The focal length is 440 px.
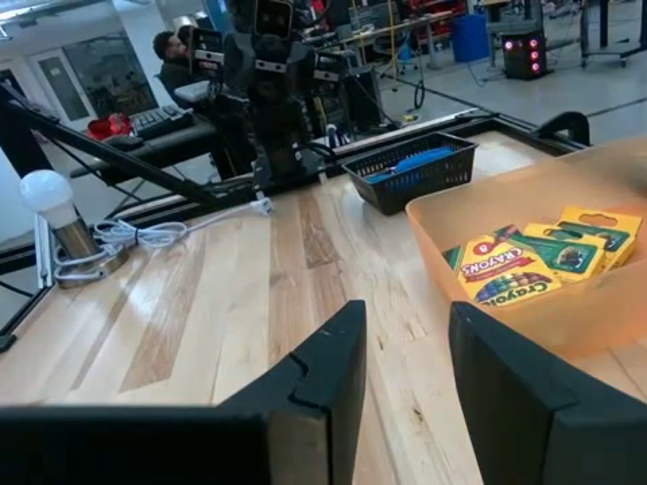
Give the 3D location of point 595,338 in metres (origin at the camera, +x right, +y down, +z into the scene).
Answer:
(0.181, 0.064, 0.273)

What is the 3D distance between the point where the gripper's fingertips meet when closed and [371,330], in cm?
26.5

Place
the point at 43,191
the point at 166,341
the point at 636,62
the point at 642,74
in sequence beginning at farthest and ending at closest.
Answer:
1. the point at 636,62
2. the point at 642,74
3. the point at 43,191
4. the point at 166,341

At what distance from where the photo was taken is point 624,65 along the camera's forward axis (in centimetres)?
405.3

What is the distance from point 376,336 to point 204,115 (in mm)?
1010

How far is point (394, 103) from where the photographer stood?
499.5cm

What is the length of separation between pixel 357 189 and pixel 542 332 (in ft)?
1.237

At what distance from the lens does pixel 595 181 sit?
16.84 inches

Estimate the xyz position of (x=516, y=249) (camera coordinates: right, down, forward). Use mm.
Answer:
(159, 6, 344)

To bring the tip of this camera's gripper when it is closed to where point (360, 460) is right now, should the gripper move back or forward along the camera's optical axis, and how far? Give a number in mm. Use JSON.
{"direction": "forward", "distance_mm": 156}

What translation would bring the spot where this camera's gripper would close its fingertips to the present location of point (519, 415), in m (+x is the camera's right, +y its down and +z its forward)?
(0.009, 0.008, -0.043)

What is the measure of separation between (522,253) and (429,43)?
6400 mm

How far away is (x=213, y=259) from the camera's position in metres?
0.585

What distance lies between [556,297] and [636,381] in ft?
0.237

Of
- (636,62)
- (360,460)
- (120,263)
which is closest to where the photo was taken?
(360,460)

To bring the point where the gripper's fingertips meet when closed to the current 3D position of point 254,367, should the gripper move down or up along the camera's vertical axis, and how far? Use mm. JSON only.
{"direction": "down", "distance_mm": 85}

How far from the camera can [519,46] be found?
4603mm

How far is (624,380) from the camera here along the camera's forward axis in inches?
9.92

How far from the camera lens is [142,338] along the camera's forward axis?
18.18 inches

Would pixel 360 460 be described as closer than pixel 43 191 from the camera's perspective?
Yes

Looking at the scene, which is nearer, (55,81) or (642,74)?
(642,74)

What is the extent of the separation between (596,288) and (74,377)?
0.451 m

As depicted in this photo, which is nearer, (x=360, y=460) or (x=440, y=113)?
(x=360, y=460)

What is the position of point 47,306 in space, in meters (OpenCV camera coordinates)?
(-0.355, 0.083, 0.601)

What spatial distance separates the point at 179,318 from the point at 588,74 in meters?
4.924

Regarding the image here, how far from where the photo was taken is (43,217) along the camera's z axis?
64.3cm

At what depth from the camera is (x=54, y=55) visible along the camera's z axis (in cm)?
513.1
